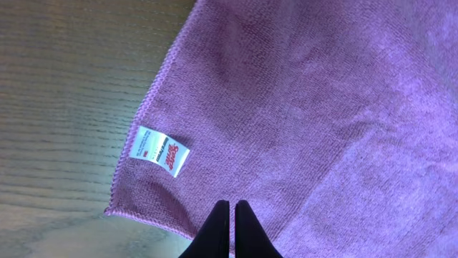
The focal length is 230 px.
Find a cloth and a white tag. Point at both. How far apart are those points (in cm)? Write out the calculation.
Cloth: at (303, 93), depth ≈ 15.6 cm
White tag: at (156, 147), depth ≈ 15.7 cm
Gap across the image ≈ 10.5 cm
Depth gap = 15.7 - 15.6 = 0.1 cm
Distance = sqrt(gap across the image^2 + depth gap^2) = sqrt(10.5^2 + 0.1^2) = 10.5 cm
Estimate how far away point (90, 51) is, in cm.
13.7
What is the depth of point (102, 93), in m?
0.145
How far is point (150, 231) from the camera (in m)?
0.180
